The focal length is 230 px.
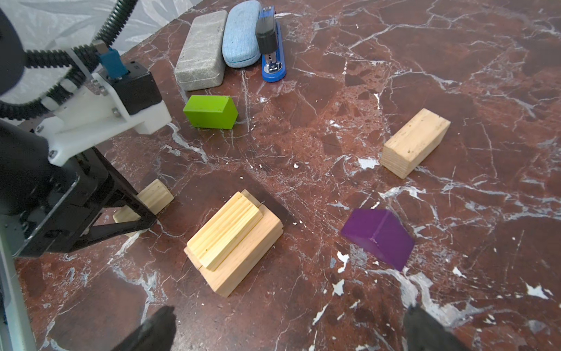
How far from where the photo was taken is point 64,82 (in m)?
0.165

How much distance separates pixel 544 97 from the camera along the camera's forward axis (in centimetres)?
24.5

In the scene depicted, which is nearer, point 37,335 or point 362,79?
point 37,335

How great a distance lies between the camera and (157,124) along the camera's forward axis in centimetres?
21.4

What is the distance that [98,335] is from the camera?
212 mm

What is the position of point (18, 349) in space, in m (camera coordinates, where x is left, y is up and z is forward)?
(0.249, -0.155, 0.220)

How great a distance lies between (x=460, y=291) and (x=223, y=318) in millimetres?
193

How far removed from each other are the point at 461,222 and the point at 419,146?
0.073 meters

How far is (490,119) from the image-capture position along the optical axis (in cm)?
24.5

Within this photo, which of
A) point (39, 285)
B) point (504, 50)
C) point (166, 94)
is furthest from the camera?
point (166, 94)

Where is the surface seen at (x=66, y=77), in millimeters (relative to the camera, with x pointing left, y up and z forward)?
(149, 64, 168)

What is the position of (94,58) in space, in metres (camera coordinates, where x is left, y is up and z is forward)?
(0.135, 0.079, 0.176)

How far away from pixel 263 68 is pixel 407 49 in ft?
0.691

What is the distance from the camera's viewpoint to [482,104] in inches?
10.12

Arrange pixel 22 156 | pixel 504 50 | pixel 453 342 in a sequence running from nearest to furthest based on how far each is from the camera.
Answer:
pixel 453 342 < pixel 22 156 < pixel 504 50

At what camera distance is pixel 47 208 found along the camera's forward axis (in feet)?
0.537

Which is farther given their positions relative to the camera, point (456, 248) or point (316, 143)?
point (316, 143)

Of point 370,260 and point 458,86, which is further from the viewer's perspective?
point 458,86

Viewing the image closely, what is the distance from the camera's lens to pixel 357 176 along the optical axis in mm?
242

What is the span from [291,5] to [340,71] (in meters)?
0.229

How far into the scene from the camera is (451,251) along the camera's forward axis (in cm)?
18.7

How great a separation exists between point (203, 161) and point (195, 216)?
72mm

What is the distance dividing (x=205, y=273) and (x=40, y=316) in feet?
0.633
